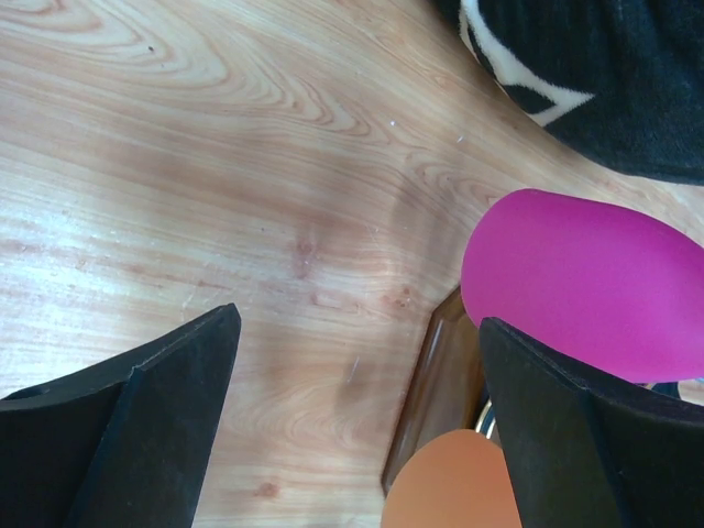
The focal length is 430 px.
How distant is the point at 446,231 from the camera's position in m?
0.349

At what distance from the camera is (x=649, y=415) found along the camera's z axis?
6.4 cm

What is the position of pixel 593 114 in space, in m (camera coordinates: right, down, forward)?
(0.147, -0.096, 0.265)

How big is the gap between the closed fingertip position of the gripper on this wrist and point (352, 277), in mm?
165

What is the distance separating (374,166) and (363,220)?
0.040 m

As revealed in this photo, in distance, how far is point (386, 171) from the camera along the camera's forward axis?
31.5 centimetres

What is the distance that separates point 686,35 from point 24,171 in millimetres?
332

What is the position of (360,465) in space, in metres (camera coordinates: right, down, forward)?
(0.001, 0.158, 0.340)

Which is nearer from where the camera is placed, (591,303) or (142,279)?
(591,303)

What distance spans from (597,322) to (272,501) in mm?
257

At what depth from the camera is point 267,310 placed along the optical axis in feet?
0.940

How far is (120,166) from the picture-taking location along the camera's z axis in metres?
0.235

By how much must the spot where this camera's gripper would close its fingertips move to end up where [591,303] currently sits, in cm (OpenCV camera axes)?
(9.2, -0.5, 1.7)

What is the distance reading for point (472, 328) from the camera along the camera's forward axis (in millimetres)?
356

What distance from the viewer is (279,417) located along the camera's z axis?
11.86 inches

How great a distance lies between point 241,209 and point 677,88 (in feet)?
0.822

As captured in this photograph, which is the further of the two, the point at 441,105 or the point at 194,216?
the point at 441,105

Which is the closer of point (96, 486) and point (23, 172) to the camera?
point (96, 486)

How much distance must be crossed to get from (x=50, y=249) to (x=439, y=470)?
9.18 inches

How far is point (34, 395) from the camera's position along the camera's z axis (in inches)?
2.80

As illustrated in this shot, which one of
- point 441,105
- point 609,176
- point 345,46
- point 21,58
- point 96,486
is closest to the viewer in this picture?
point 96,486

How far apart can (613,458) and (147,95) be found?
0.264 metres

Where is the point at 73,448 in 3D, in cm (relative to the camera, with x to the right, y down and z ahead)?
(-4.4, 2.8, 6.5)

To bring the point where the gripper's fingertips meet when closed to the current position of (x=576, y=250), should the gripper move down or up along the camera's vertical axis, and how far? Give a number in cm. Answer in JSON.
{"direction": "up", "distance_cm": 2.6}

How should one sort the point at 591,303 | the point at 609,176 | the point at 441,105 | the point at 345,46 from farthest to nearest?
the point at 609,176 → the point at 441,105 → the point at 345,46 → the point at 591,303

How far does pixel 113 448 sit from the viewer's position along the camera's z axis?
0.248 feet

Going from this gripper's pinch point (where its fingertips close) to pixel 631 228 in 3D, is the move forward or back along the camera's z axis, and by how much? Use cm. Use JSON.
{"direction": "forward", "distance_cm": 1.9}
